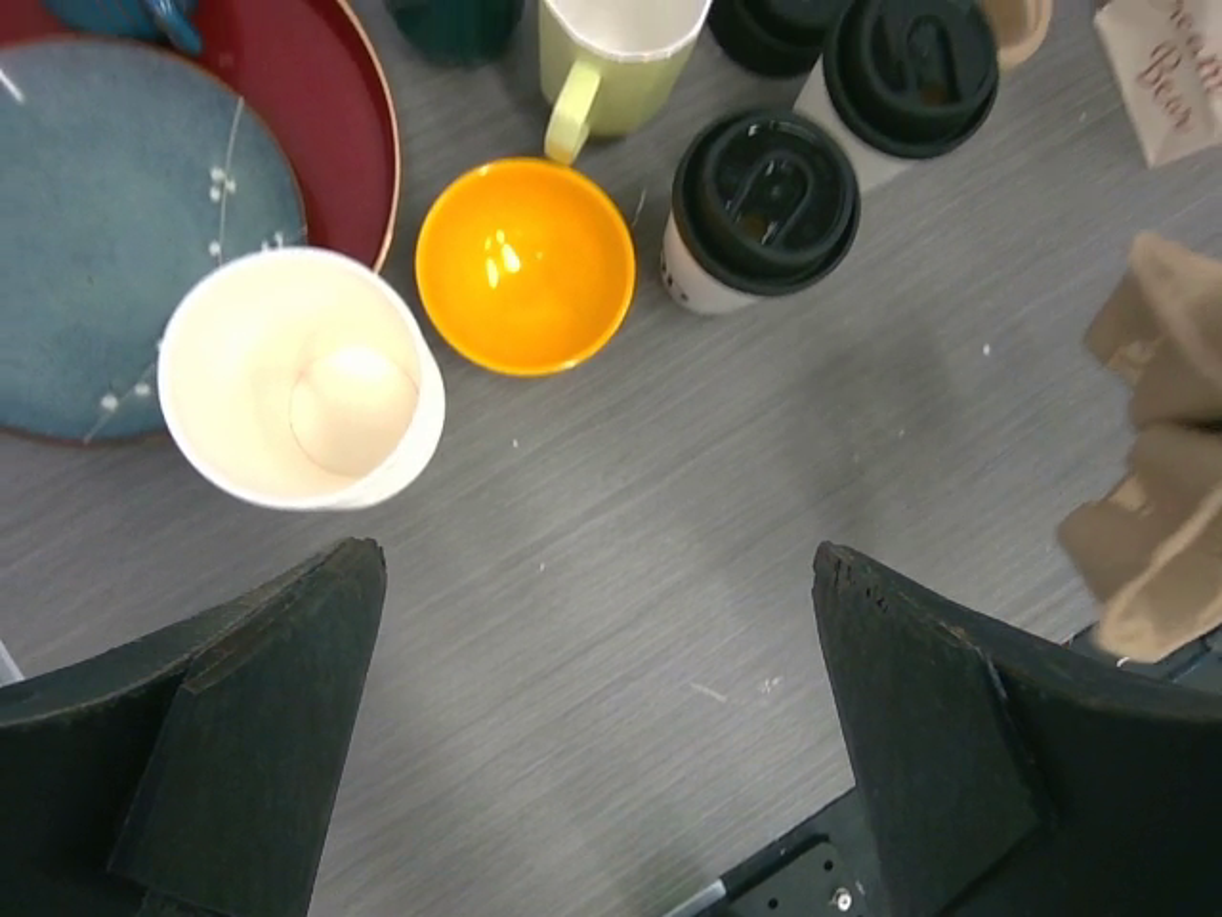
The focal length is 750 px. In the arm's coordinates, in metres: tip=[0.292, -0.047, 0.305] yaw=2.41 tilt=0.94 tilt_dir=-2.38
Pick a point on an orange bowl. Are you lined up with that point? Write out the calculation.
Orange bowl: pixel (524, 249)
Where the gripper would land if lowered straight down: (545, 522)
Error right in the image ~ -0.014 m
Error up in the image ~ 0.152 m
Image right, in the arm's axes = (cos(yaw), sin(yaw)) = (cos(2.41), sin(2.41)) = (-0.744, 0.668)
Image up, in the arm's axes = (-sin(yaw), cos(yaw)) = (-0.668, -0.744)
Move = error right * image right + error up * image up = -0.014 * (-0.744, 0.668) + 0.152 * (-0.668, -0.744) = (-0.091, -0.122) m
Target = tip + move = (0.292, -0.047) + (-0.091, -0.122) = (0.201, -0.169) m
Distance to move = sqrt((-0.091)**2 + (-0.122)**2) = 0.152 m
Lined up (within 0.02 m)? 0.152 >= 0.02, so no
